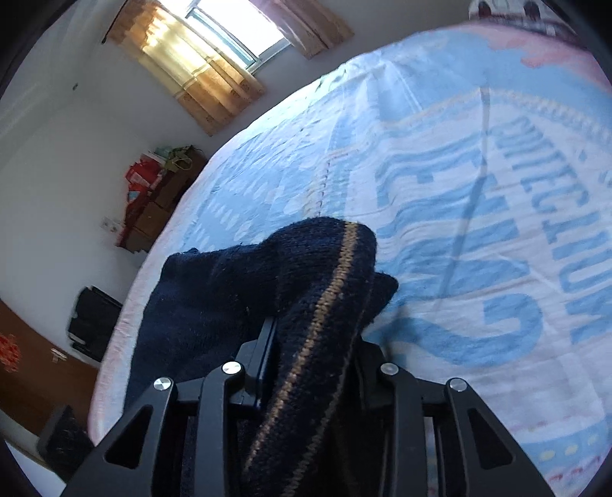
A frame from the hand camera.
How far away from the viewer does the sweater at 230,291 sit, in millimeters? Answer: 130
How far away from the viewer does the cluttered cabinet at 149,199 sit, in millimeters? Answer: 1659
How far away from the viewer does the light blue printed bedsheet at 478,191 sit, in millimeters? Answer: 110
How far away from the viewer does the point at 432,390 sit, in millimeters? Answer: 64
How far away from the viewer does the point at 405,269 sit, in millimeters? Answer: 120
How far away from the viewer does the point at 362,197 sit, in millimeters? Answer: 174
